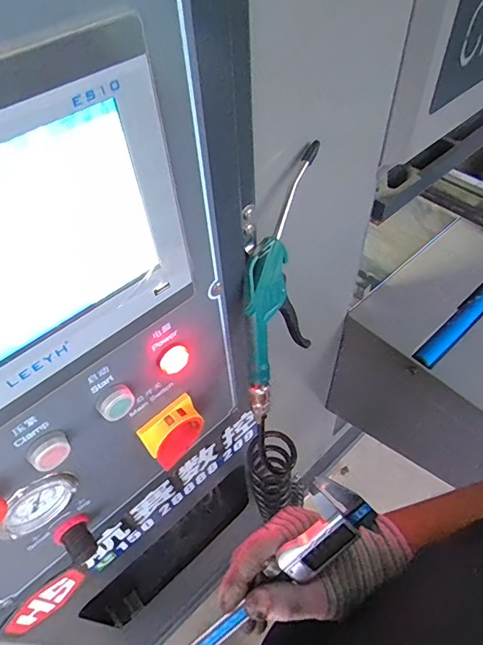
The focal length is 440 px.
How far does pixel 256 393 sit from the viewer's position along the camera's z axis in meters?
0.472

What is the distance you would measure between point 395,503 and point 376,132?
132.8cm

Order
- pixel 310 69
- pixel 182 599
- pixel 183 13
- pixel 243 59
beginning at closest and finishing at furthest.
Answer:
pixel 183 13 < pixel 243 59 < pixel 310 69 < pixel 182 599

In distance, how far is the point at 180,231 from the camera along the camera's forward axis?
1.057 ft

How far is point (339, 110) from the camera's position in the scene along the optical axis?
1.746 ft

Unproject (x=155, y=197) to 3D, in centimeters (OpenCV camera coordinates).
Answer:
(-5.7, -8.2, 29.3)

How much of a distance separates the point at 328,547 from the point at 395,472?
1.301m

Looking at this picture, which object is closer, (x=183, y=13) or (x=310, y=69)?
(x=183, y=13)

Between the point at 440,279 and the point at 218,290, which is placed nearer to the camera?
the point at 218,290

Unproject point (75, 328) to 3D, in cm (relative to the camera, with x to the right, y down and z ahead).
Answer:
(-11.5, 0.4, 30.9)

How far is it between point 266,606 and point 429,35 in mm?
526

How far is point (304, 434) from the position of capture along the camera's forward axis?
1.416 metres

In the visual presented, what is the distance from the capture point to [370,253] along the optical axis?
2.850ft

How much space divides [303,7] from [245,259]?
30.5cm

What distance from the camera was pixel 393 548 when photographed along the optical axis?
36.7 centimetres

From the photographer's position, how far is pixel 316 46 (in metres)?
0.503

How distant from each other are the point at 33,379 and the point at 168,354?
12.9 cm

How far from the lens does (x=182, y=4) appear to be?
232mm

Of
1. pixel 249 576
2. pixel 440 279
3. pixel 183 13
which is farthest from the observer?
pixel 440 279

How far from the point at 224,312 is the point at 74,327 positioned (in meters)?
0.164

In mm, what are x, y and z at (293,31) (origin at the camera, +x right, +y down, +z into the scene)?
(61, -340, 516)

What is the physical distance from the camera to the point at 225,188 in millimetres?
338

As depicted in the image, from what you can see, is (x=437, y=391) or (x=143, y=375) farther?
(x=437, y=391)
